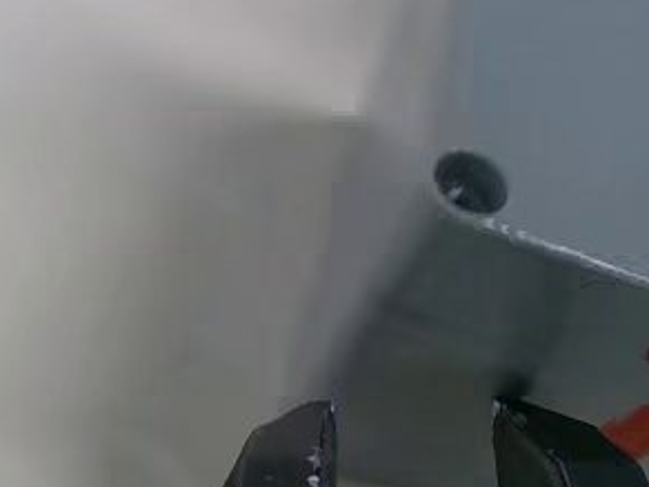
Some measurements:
The camera is separated from the spot at pixel (252, 483) by 7 cm.
The camera is separated from the spot at pixel (623, 74) by 10 cm.
Ranking the spot at pixel (103, 290) and the spot at pixel (501, 12) by depth, the farther comes out as the spot at pixel (103, 290).
The spot at pixel (596, 310) is at a depth of 8 cm.
The spot at pixel (630, 325) has a depth from the camera of 8 cm.
The distance from the camera to the spot at pixel (590, 227) is 8 cm.
The real-world distance between the spot at pixel (630, 325) and the spot at pixel (252, 483) is approximately 4 cm.
The estimated distance from the spot at pixel (596, 310) to the spot at pixel (103, 290) is 8 cm.
